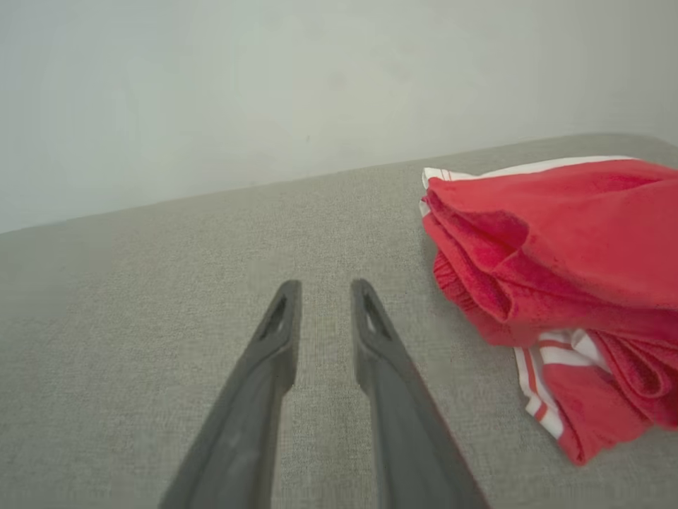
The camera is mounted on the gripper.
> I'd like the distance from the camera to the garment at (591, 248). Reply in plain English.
It's about 14.7 centimetres away.
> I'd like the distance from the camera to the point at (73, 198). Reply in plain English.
It's about 63.0 centimetres away.
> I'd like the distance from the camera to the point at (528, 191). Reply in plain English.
It's about 19.7 centimetres away.
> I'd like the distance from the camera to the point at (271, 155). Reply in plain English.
It's about 57.6 centimetres away.
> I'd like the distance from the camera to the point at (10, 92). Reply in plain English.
It's about 51.7 centimetres away.
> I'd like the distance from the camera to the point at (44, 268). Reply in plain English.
It's about 34.4 centimetres away.
